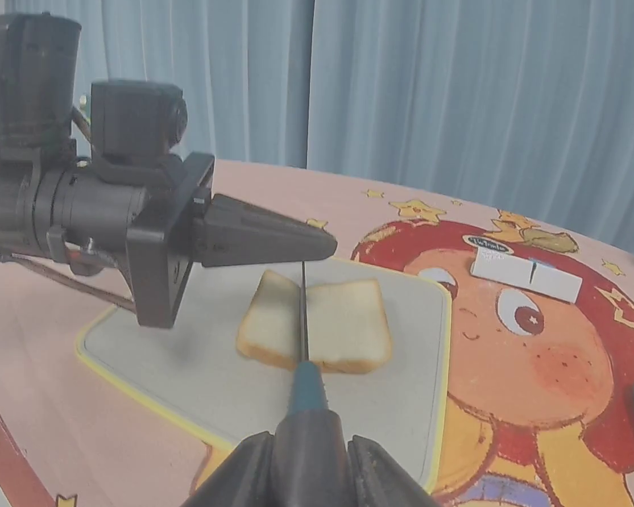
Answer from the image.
What depth does the camera see the surface at x=135, y=68 at, in m? 1.169 m from the camera.
Is the surface at x=406, y=386 less than 0.068 m from the camera? Yes or no? No.
What is the depth value of the surface at x=269, y=243, in m? 0.153 m.
Tell me how far it is between the surface at x=226, y=44 and the surface at x=135, y=68. [m] I'd say 0.577 m.
How far back is the surface at x=203, y=371 relative to the surface at x=164, y=323, as seen by the camera, in m? By about 0.051 m.
